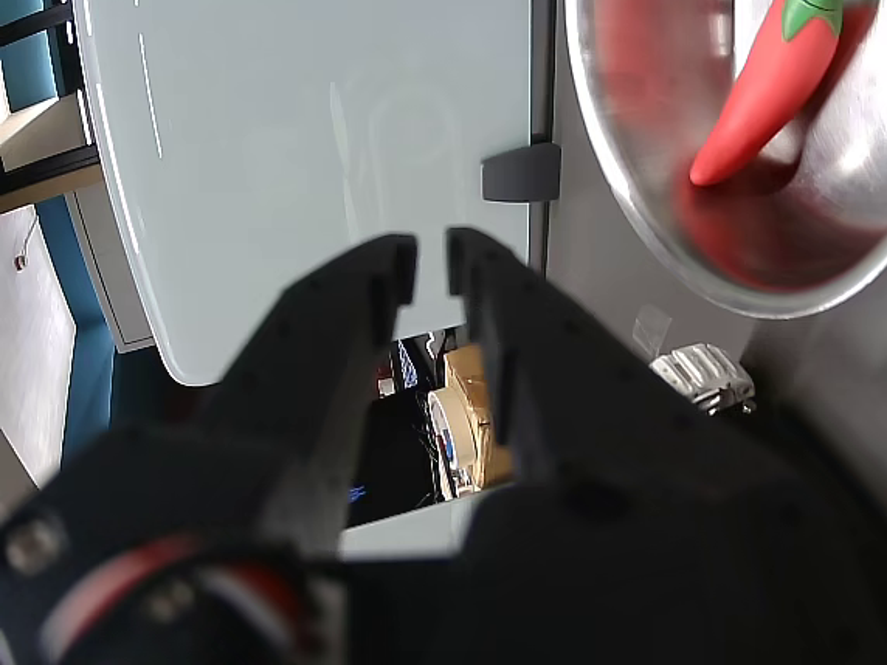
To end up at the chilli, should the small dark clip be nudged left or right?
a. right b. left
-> a
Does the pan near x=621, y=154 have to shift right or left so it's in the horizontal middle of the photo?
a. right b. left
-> b
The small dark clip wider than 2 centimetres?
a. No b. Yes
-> b
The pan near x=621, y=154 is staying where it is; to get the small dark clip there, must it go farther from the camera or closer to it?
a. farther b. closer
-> b
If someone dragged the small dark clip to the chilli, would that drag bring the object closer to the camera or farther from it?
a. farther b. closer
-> b
